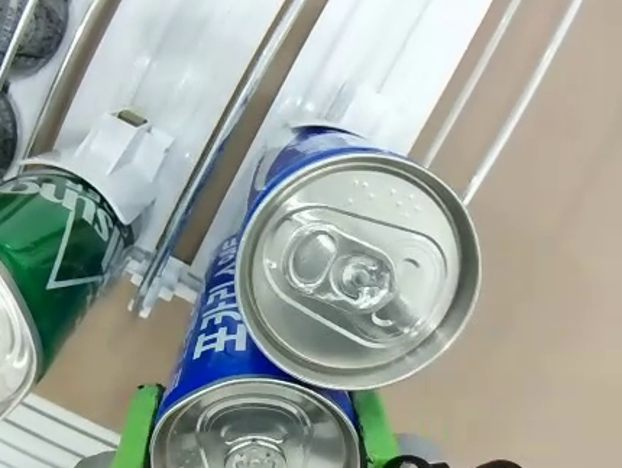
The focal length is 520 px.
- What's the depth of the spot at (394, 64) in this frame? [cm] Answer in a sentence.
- From where the picture was taken, the spot at (394, 64) is about 22.4cm away.
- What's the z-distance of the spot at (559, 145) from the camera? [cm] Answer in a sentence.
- The z-distance from the camera to the spot at (559, 145) is 24.6cm.
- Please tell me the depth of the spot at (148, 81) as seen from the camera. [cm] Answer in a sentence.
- In camera coordinates, the spot at (148, 81) has a depth of 21.5cm.
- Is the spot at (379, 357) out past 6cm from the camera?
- yep
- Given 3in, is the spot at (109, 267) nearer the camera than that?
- nope
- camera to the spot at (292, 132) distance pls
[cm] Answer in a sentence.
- The spot at (292, 132) sits 22.2cm from the camera.
